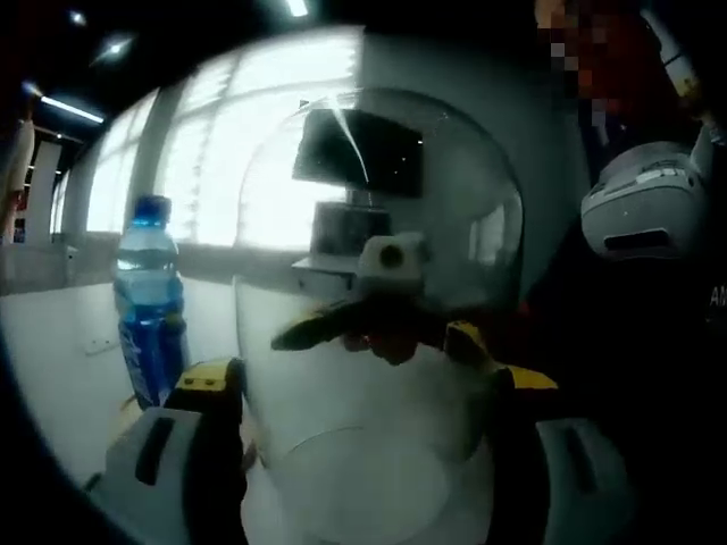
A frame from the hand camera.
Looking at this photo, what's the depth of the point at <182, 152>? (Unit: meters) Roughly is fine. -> 1.4
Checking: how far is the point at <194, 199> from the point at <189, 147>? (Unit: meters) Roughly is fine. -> 0.5
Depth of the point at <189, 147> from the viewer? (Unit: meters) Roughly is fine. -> 1.4
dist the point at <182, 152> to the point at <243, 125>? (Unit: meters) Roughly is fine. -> 0.7
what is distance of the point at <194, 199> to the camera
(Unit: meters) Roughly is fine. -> 1.4
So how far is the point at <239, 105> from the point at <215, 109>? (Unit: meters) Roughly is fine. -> 0.3
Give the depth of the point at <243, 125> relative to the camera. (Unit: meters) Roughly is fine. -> 1.4
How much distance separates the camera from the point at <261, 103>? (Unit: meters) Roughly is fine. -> 1.4
